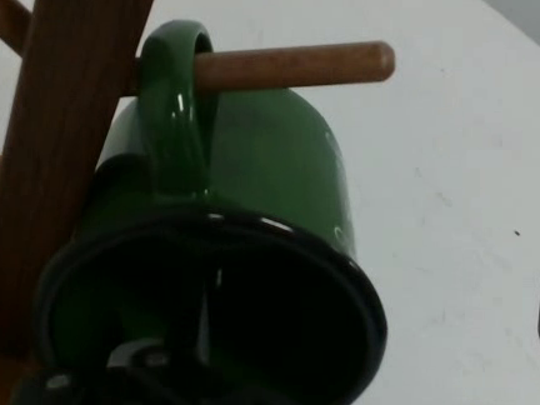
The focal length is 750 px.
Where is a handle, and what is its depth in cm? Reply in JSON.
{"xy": [169, 110], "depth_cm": 17.3}
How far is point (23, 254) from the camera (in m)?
0.21
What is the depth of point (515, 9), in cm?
87.9
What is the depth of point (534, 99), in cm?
52.4
